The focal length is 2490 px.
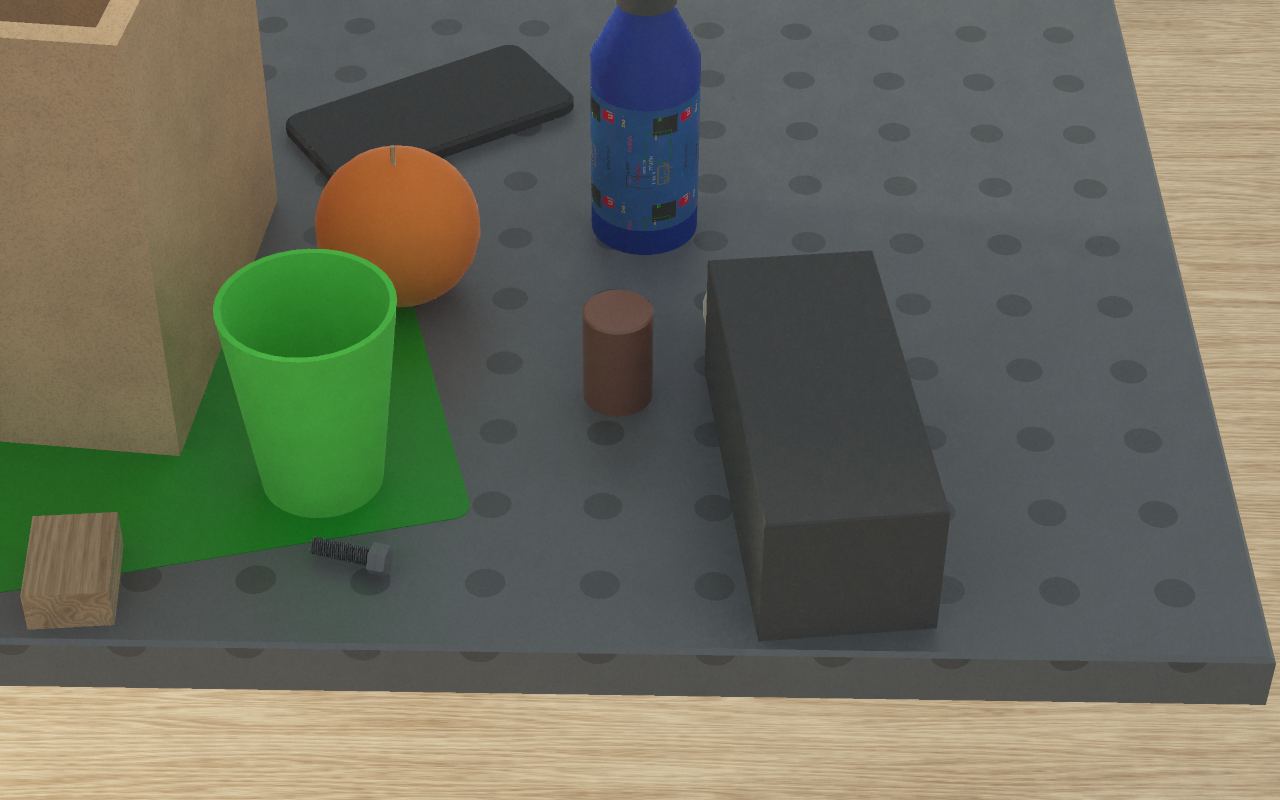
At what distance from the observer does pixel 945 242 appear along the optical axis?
1265mm

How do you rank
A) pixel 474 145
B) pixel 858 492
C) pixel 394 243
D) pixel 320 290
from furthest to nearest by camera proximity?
1. pixel 474 145
2. pixel 394 243
3. pixel 320 290
4. pixel 858 492

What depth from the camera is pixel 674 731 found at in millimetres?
2208

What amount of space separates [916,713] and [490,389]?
113.4 cm

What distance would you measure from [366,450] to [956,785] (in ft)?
3.89

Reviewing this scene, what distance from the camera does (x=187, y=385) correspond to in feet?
3.75

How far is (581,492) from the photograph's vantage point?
1.12 m

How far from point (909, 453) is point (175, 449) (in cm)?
33.8

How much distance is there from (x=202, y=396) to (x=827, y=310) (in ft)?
0.97

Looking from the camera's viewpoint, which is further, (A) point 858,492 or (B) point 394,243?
(B) point 394,243

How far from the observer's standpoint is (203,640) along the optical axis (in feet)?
3.45

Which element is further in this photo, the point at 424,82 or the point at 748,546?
the point at 424,82

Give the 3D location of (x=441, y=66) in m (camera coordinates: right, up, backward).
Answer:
(-0.109, 0.183, -1.371)

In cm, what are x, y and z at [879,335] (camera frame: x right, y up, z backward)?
(10.6, 2.8, -110.0)

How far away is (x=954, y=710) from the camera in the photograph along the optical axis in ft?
7.31

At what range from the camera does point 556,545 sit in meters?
1.09

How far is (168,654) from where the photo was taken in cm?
105.3

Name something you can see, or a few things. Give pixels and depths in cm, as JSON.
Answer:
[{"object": "cup", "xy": [317, 399], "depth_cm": 105.1}, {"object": "phone", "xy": [434, 109], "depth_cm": 133.9}]
